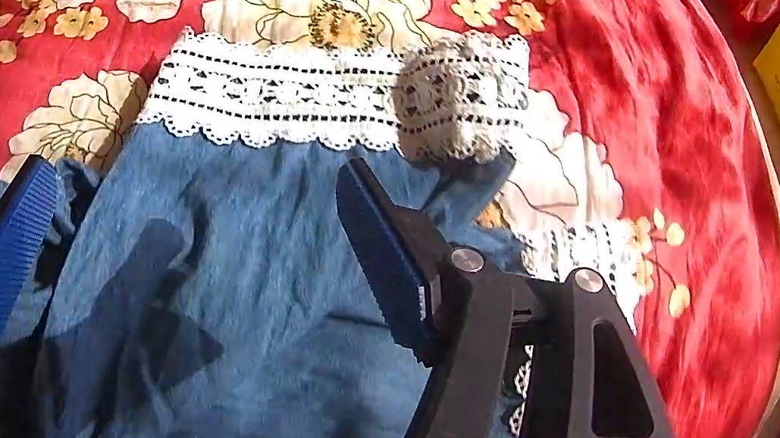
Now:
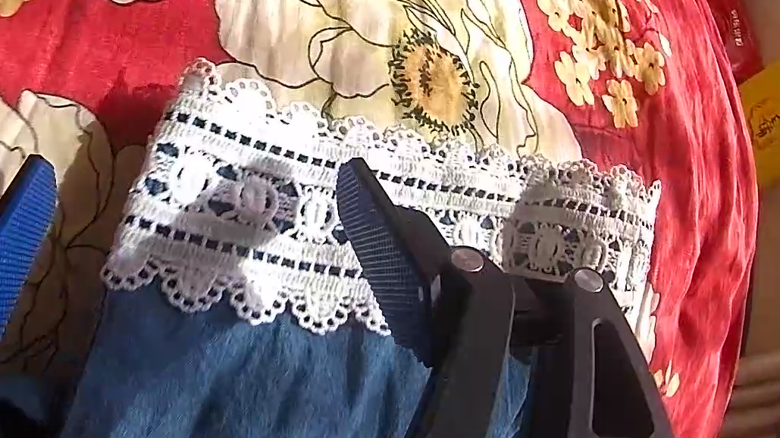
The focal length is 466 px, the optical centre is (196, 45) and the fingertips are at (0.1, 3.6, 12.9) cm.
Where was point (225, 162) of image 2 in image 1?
[200, 70]
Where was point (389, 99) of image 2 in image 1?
[308, 41]
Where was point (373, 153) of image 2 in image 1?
[286, 59]
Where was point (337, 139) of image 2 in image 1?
[265, 55]
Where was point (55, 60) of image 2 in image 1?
[116, 54]
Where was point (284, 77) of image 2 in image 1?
[241, 40]
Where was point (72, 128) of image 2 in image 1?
[126, 82]
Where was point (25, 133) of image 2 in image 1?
[100, 89]
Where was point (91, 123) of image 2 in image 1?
[136, 78]
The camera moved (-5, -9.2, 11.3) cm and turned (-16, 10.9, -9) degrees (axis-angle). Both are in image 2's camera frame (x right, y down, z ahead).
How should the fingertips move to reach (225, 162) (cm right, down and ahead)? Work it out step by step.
Same point in image 1: (200, 70)
Lens distortion: small
Corrected for the turn = (200, 70) rotated by (16, -10.9, 9) degrees = (116, -69)
Parallax in y = -69 - 162 = -231 px
Pixels from centre = -69 - 45 = -114 px
Depth = (focal length * move down - pixels from centre * move ahead) / parallax = (466 * (-9.2) - (-114) * 11.3) / (-231) = (-4287.2 - (-1288.2)) / (-231) = -2999 / (-231) = 13.0 cm
Right of the camera = (x - centre x) * depth / focal length = (225 - 196) * 13.0 / 466 = 0.8 cm
Down from the camera = (y - centre y) * depth / focal length = (162 - 45) * 13.0 / 466 = 3.3 cm
Offset = (right, down, depth) - fingertips = (0.8, 3.3, 13.0) - (0.1, 3.6, 12.9) = (0.7, -0.3, 0.1) cm
Would the fingertips close on that exact spot? yes
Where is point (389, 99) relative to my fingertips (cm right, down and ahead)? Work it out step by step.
Same point in image 1: (308, 41)
Lens distortion: small
Corrected for the turn = (308, 41) rotated by (16, -10.9, 9) degrees = (229, -80)
Parallax in y = -80 - 99 = -179 px
Pixels from centre = -80 - 45 = -125 px
Depth = (focal length * move down - pixels from centre * move ahead) / parallax = (466 * (-9.2) - (-125) * 11.3) / (-179) = (-4287.2 - (-1412.5)) / (-179) = -2874.7 / (-179) = 16.1 cm
Right of the camera ≈ 7.1 cm
Down from the camera ≈ 2.0 cm
Offset = (right, down, depth) - fingertips = (7.1, 2.0, 16.1) - (0.1, 3.6, 12.9) = (7.0, -1.6, 3.2) cm
Would the fingertips close on that exact spot? no
